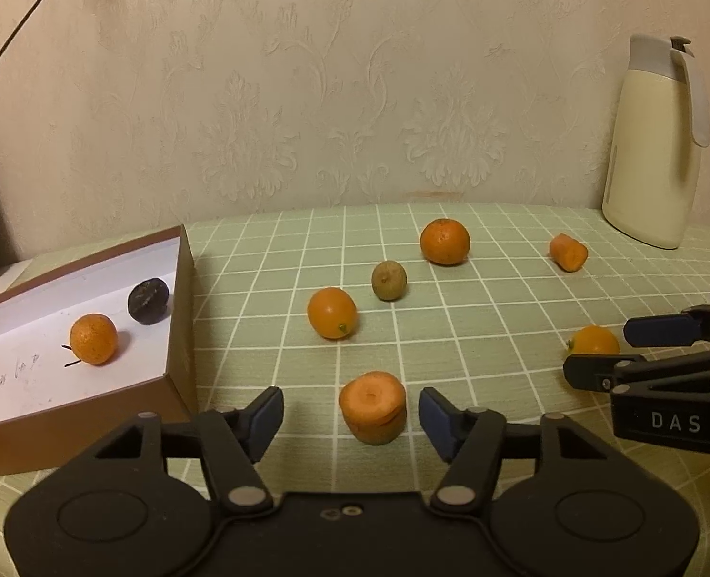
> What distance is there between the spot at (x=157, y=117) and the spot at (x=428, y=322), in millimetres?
About 422 mm.
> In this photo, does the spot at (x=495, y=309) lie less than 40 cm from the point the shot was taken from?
Yep.
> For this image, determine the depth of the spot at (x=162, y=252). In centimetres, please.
About 30.7 cm.
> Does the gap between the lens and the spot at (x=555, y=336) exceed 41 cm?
Nope.
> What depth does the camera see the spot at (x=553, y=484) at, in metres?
About 0.056 m.
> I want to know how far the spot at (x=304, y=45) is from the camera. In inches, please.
About 13.6 in.
